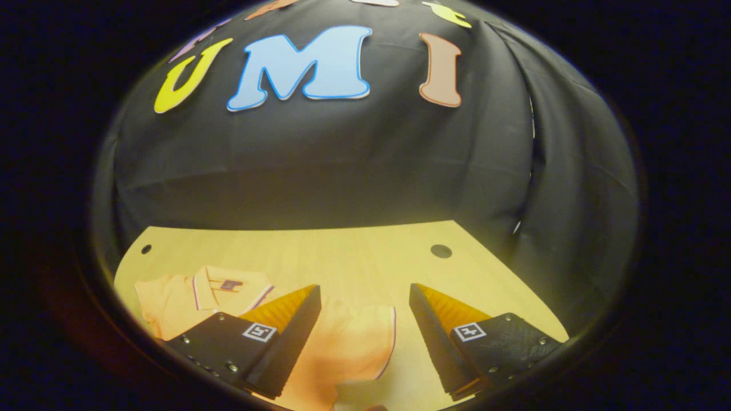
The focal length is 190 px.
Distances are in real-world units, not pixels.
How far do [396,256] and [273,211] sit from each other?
310 mm

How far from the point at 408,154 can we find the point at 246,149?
391 mm

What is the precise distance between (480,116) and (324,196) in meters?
0.52

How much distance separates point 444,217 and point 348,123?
0.40 meters

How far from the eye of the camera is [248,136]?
1.066ft

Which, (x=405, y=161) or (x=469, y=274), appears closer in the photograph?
(x=469, y=274)

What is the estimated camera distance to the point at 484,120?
39.5 cm

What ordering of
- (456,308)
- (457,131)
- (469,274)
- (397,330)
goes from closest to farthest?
(456,308) → (397,330) → (469,274) → (457,131)

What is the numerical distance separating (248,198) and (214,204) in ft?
0.39

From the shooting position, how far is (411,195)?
0.47m

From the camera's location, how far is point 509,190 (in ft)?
1.47

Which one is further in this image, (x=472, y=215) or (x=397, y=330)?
(x=472, y=215)

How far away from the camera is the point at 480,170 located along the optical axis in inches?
17.79

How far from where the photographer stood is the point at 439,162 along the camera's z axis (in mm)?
443

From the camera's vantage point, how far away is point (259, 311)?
87 millimetres

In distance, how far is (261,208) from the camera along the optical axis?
0.40 meters

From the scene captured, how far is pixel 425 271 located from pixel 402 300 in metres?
0.09

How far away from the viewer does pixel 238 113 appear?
0.962 feet

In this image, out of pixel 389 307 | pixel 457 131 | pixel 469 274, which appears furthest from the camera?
pixel 457 131

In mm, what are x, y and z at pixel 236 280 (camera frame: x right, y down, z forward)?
(-227, 139, 236)

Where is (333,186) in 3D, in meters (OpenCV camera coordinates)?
(-0.077, -0.063, 0.417)

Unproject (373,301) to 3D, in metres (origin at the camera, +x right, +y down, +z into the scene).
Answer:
(0.011, 0.162, 0.255)

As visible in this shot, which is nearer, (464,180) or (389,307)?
(389,307)
